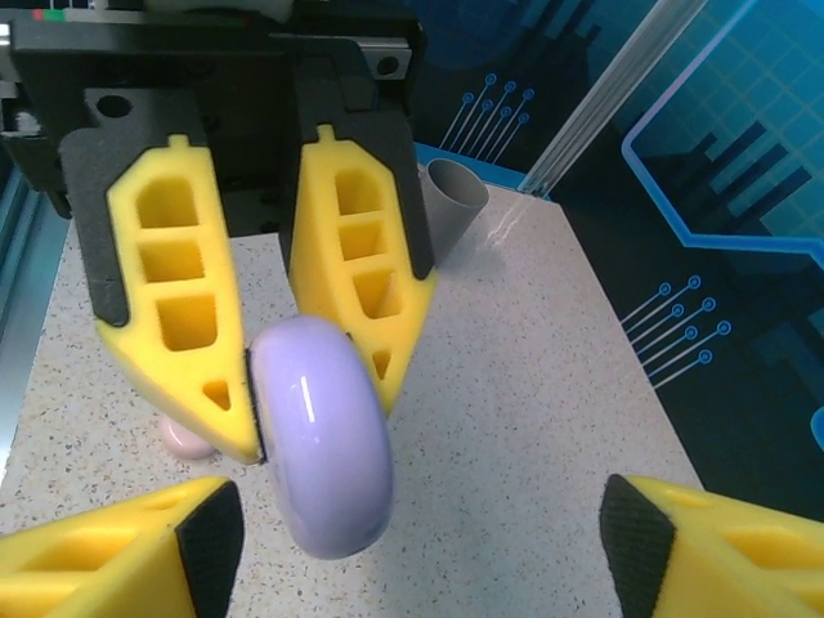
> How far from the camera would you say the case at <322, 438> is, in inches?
Depth: 3.3 inches.
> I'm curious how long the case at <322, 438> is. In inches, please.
I make the case at <322, 438> about 1.8 inches.
